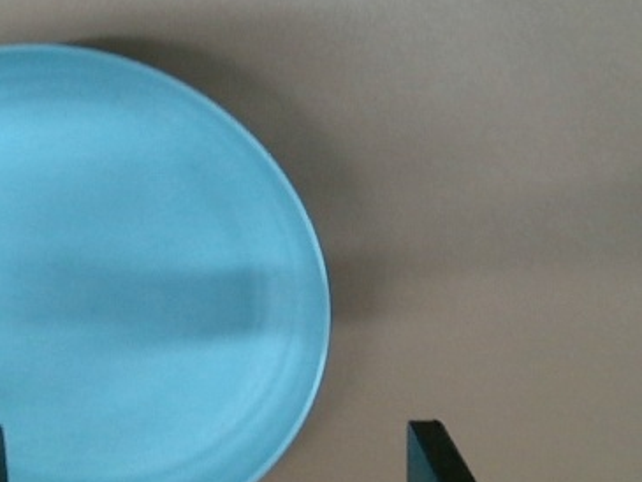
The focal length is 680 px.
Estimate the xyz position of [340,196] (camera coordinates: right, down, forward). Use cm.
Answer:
(0.7, -1.7, 26.1)

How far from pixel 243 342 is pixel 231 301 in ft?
0.06

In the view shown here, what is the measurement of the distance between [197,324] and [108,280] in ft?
0.13

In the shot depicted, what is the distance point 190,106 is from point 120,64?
0.03 m

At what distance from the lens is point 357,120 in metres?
0.25

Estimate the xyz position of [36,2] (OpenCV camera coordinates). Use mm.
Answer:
(-101, -85, 228)

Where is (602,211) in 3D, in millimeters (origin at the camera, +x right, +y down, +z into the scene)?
(107, -12, 271)

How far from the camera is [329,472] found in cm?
30.3

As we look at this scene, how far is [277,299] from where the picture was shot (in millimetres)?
267

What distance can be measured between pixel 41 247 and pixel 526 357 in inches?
7.86

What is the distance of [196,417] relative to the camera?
283 mm

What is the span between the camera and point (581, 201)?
10.60 inches

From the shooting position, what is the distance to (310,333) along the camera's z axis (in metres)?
0.27

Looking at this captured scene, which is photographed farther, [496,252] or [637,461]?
[637,461]

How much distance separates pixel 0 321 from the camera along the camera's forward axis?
265 mm

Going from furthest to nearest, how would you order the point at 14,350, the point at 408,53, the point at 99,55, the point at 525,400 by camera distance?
the point at 525,400 → the point at 14,350 → the point at 408,53 → the point at 99,55

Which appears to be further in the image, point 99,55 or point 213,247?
point 213,247

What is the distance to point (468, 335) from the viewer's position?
0.935ft

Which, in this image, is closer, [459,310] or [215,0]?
[215,0]

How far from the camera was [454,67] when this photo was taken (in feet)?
0.81

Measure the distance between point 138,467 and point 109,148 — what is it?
13.6 centimetres

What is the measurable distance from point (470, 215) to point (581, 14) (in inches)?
3.23

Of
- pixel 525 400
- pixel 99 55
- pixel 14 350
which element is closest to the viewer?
pixel 99 55
